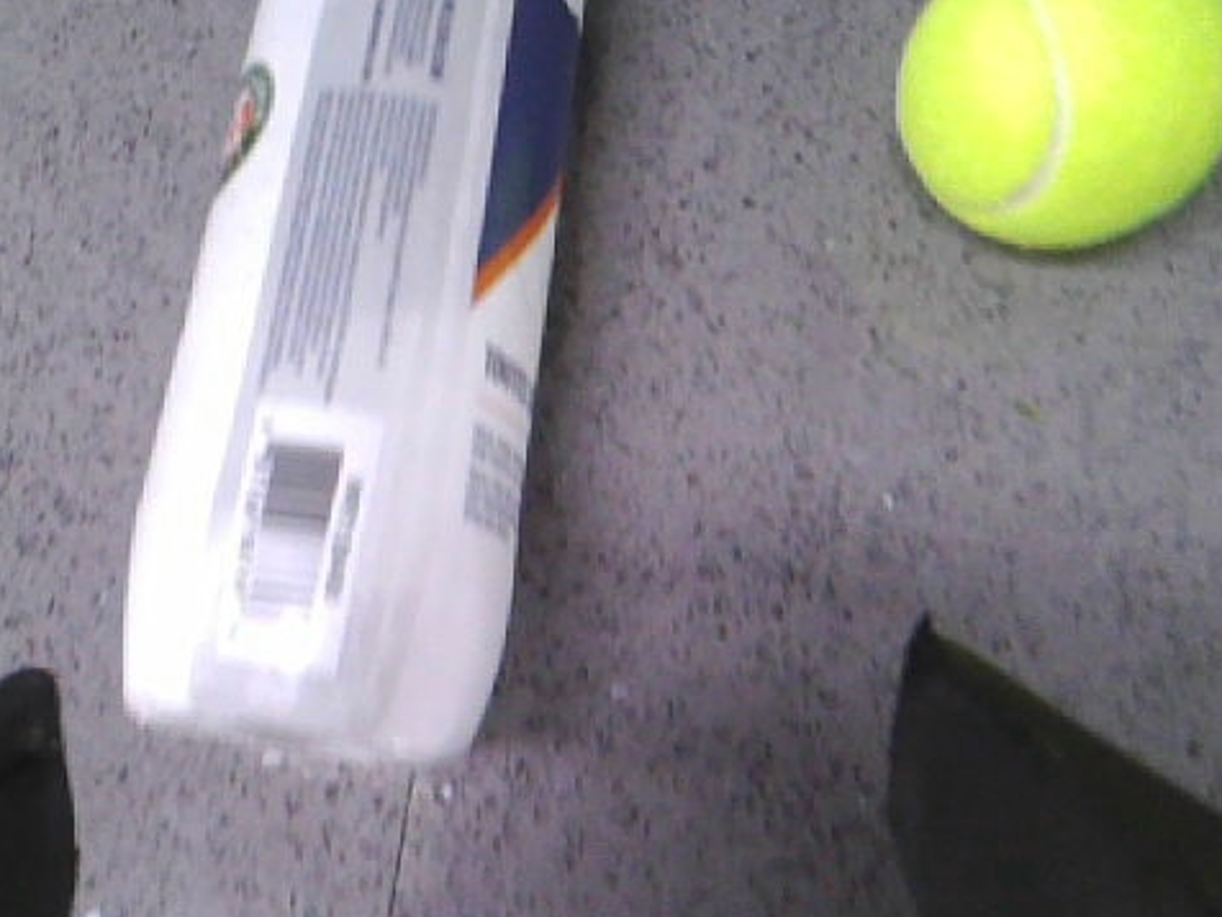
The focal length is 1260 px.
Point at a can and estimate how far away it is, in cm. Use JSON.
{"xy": [329, 504], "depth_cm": 21.7}
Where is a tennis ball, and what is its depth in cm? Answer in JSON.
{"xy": [1071, 75], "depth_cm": 24.5}
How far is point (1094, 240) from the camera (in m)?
0.271
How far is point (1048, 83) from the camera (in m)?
0.247
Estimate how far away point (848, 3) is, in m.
0.325
